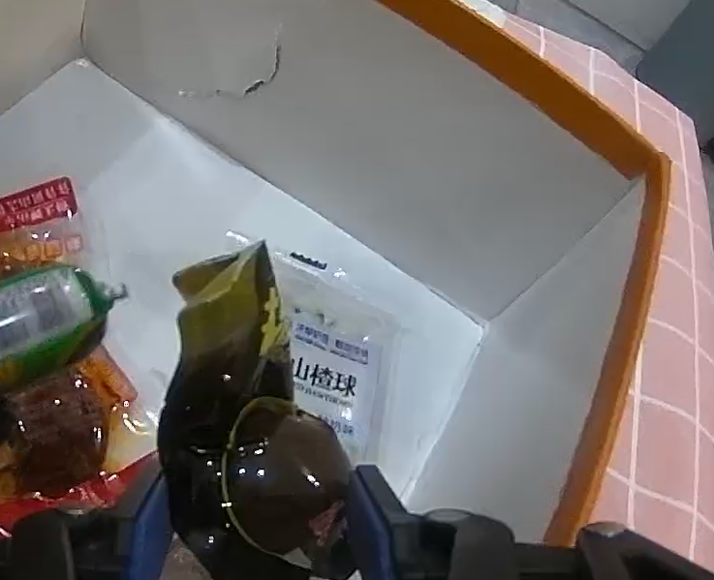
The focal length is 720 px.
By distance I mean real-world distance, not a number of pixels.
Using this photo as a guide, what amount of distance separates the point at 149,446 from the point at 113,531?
4.28 inches

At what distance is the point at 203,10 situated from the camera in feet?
0.768

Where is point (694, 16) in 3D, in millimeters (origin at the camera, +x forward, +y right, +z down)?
(1168, 631, -498)

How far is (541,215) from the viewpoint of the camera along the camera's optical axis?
0.234 metres

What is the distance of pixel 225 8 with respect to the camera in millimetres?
230

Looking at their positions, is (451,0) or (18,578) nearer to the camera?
(18,578)

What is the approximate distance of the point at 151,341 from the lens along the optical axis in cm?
23.1

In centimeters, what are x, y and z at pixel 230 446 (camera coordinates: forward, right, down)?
(14.0, -2.5, 3.1)

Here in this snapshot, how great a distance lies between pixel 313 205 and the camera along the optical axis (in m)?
0.280

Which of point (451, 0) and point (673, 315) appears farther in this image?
point (673, 315)

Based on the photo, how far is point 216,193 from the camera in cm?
27.0

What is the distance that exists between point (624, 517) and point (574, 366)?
130mm

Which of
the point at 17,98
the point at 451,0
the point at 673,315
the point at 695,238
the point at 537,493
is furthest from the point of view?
the point at 695,238

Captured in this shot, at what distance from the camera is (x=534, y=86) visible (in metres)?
0.203

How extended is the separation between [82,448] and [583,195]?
0.558 feet

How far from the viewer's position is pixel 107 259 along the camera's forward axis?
0.240 meters

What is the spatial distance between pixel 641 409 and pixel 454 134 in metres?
0.160
